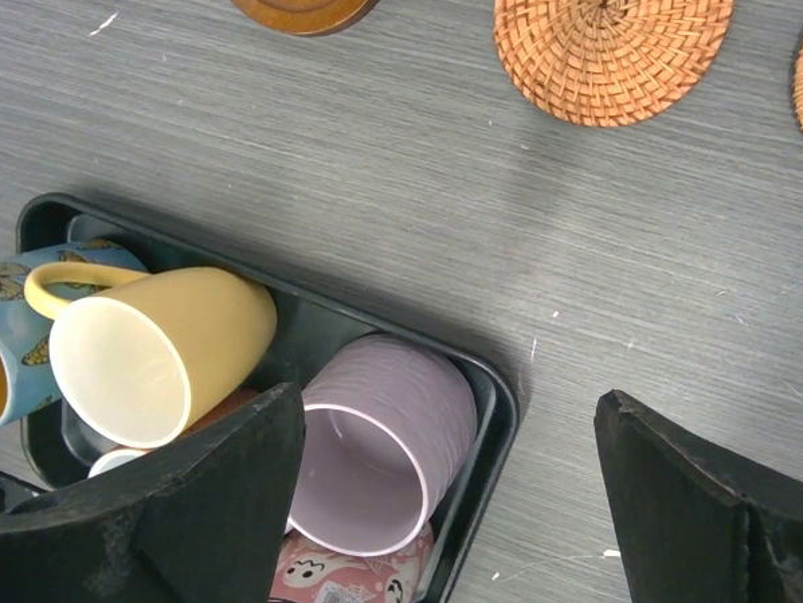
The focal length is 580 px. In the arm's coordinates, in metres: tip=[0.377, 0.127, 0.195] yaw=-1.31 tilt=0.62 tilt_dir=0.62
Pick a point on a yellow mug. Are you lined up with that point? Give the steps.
Yellow mug: at (153, 353)
Going straight down, the gripper lands at: (533, 264)
Error right in the picture: about -0.171 m
Error up in the picture: about -0.034 m
Picture right, in the arm's axes = (cos(yaw), sin(yaw)) = (cos(-1.31), sin(-1.31)) = (0.258, -0.966)
Picture up, in the arm's axes = (-sin(yaw), cos(yaw)) = (0.966, 0.258)
Move = error right * picture right + error up * picture up = -0.171 * (0.258, -0.966) + (-0.034) * (0.966, 0.258) = (-0.077, 0.156) m
Target = tip + move = (0.377, 0.127) + (-0.077, 0.156) = (0.300, 0.283) m
Length of the move = sqrt((-0.077)^2 + 0.156^2) = 0.174 m
Lined up (within 0.02 m)? 0.174 >= 0.02, so no
